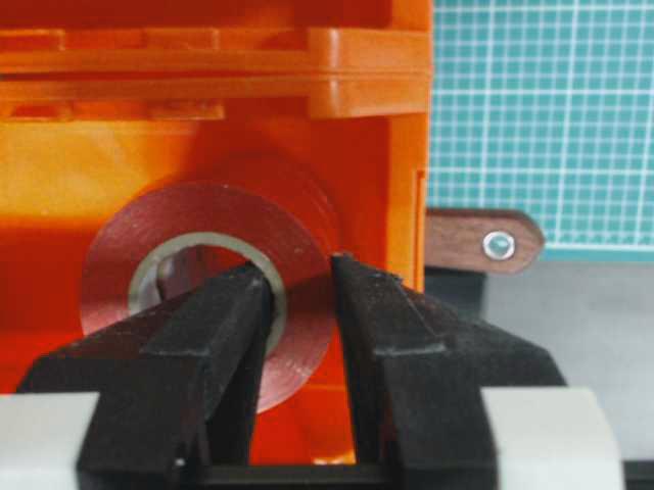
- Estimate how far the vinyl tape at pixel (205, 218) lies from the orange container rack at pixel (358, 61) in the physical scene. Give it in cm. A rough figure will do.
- Estimated: 5 cm.
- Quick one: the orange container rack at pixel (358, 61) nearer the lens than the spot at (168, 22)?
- yes
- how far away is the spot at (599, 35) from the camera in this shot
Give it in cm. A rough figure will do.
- Maybe 39 cm.
